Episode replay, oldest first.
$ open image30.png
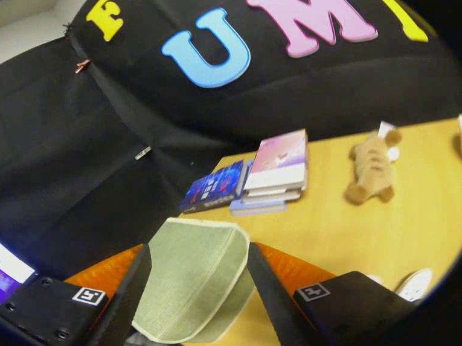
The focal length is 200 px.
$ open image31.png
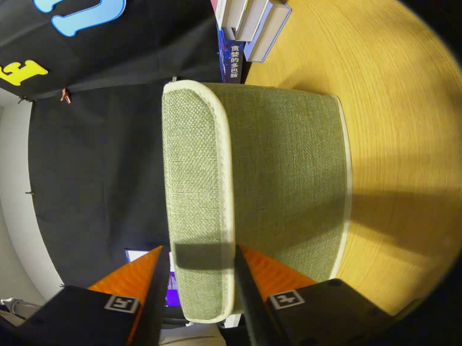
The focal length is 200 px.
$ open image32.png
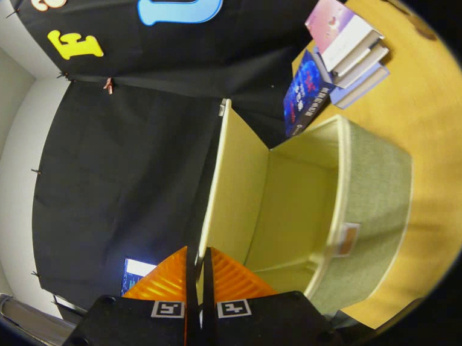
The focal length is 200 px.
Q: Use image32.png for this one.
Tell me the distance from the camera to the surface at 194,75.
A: Close to 95.6 centimetres.
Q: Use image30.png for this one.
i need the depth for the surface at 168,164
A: Its depth is about 117.3 centimetres.
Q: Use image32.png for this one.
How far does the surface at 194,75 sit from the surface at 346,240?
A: Roughly 109.9 centimetres.
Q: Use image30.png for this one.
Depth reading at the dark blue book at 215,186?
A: Looks like 68.5 centimetres.
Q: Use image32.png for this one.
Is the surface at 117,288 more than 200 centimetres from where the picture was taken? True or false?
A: false
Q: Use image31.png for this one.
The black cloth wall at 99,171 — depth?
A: Its depth is about 93.1 centimetres.
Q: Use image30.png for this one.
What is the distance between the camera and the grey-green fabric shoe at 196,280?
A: Approximately 25.2 centimetres.
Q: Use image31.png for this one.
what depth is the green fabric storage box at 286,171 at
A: Depth: 16.1 centimetres.
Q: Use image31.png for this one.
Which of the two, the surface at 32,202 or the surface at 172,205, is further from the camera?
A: Probably the surface at 32,202.
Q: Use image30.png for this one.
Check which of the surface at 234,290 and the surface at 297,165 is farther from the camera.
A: I think the surface at 297,165.
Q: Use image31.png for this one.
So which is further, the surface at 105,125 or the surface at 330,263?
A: It's the surface at 105,125.
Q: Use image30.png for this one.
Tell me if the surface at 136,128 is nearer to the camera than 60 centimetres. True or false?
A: false
